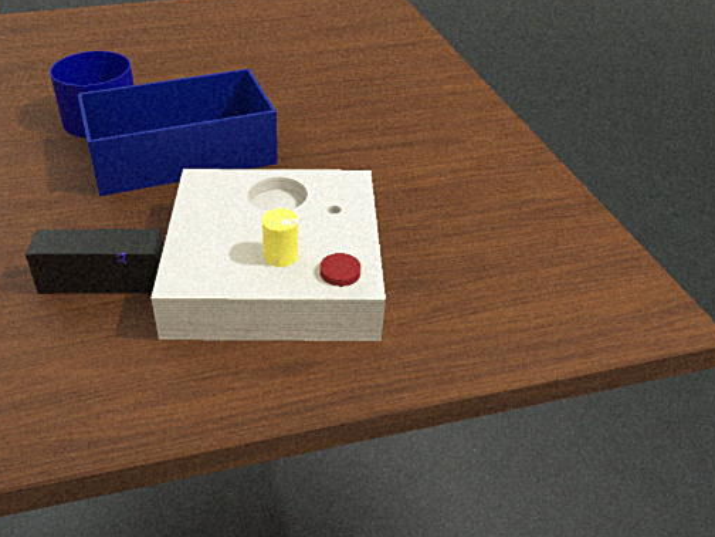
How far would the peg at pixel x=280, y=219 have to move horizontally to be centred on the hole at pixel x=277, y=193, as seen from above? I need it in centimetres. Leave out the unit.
8.5
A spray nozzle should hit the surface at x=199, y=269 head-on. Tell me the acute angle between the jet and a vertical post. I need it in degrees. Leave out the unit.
0
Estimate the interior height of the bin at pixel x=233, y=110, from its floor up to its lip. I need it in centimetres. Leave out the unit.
5.9
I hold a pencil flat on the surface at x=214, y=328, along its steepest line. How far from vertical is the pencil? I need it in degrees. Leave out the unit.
0
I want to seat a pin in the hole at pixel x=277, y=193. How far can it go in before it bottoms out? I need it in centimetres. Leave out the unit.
1.4
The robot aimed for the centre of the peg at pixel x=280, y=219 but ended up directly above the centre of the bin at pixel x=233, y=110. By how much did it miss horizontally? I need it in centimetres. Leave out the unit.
25.0
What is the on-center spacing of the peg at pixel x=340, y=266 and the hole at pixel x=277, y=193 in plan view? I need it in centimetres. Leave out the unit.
11.8
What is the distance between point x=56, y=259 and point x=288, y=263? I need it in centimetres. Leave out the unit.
18.9
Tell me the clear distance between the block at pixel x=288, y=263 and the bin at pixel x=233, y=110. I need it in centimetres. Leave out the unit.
4.7
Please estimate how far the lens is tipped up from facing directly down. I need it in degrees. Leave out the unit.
49
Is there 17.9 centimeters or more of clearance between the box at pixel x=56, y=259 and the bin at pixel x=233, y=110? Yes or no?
no
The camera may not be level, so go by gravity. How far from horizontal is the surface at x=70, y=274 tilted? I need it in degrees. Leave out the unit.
90
